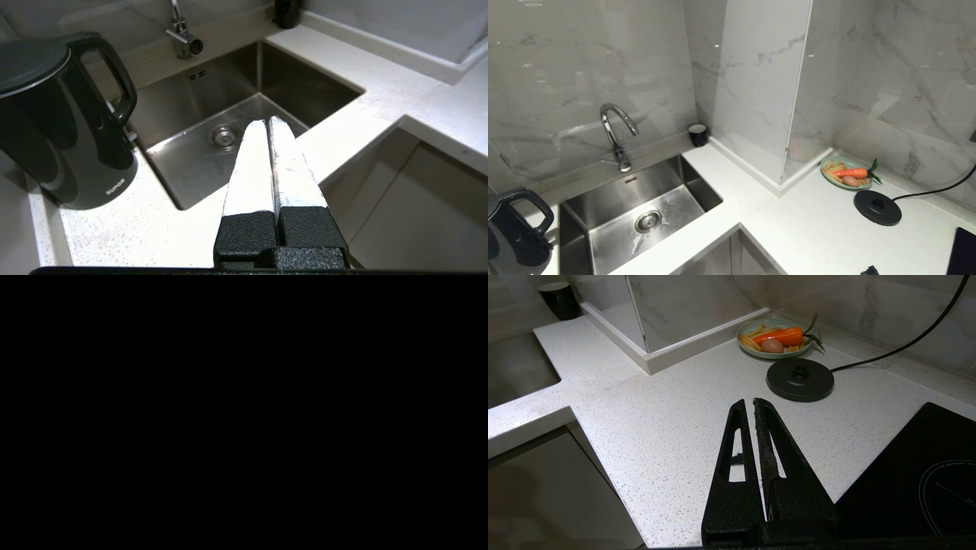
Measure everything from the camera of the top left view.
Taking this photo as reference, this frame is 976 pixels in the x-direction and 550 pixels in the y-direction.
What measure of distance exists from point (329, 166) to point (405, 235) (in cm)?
49.0

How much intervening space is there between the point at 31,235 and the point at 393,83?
746 mm

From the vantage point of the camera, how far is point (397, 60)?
65.6 cm

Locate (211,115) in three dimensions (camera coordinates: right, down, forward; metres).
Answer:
(-0.114, -0.093, 0.849)

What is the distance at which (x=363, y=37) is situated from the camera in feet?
2.297

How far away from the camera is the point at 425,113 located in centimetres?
52.4

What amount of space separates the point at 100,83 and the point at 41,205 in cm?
39.1

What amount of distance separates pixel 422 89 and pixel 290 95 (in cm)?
35.8

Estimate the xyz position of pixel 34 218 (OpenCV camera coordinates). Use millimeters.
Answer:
(-293, 105, 341)

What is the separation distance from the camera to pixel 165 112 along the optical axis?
0.729m

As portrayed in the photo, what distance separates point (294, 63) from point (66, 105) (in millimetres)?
603

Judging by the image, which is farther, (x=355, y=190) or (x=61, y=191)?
(x=355, y=190)

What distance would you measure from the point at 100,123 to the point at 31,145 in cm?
8.2

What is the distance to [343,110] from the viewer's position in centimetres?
53.9

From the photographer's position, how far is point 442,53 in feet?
1.910

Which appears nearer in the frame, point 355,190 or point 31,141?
point 31,141

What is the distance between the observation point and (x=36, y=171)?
1.059 feet

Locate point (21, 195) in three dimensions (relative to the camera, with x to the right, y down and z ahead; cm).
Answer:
(-31.5, 7.5, 34.6)

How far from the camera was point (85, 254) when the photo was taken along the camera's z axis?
349 mm

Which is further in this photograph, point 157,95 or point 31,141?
point 157,95

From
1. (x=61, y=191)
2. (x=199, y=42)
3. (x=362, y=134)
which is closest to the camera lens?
(x=61, y=191)

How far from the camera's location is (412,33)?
609mm

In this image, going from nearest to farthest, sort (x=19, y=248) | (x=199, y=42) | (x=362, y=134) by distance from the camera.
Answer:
(x=19, y=248) → (x=362, y=134) → (x=199, y=42)
